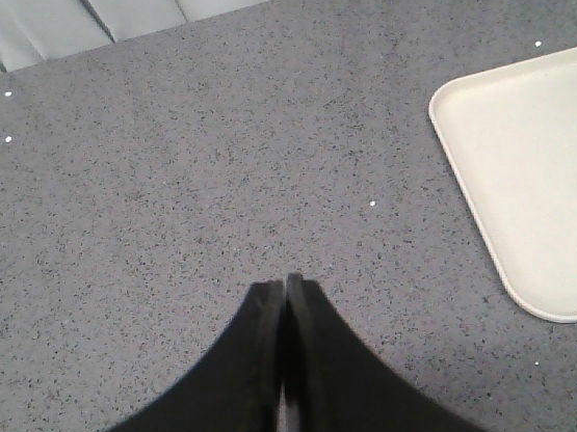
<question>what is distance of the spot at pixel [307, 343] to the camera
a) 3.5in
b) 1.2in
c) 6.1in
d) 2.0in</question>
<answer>a</answer>
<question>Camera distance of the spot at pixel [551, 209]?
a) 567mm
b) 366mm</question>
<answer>b</answer>
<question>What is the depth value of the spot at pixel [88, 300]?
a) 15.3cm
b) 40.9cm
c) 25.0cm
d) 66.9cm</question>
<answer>b</answer>
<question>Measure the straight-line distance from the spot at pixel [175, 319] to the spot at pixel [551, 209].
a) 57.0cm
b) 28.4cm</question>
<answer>b</answer>
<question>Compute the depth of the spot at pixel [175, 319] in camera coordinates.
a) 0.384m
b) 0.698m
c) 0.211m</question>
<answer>a</answer>
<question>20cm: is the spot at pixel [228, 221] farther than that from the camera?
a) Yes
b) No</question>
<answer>a</answer>
